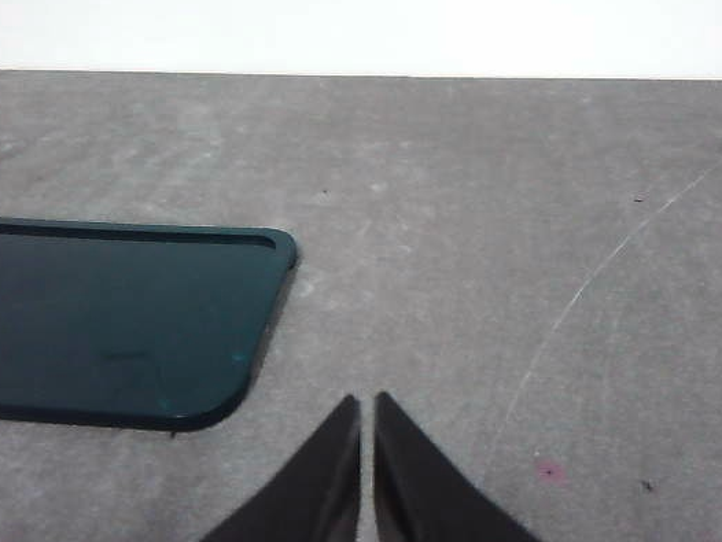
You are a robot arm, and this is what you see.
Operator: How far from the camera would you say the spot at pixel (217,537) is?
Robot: 7.5cm.
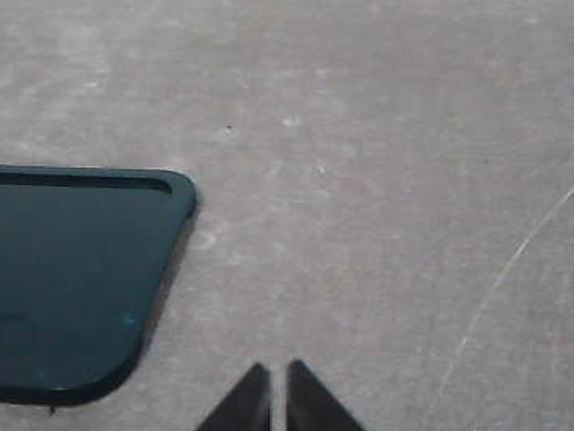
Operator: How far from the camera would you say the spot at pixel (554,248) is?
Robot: 35.0cm.
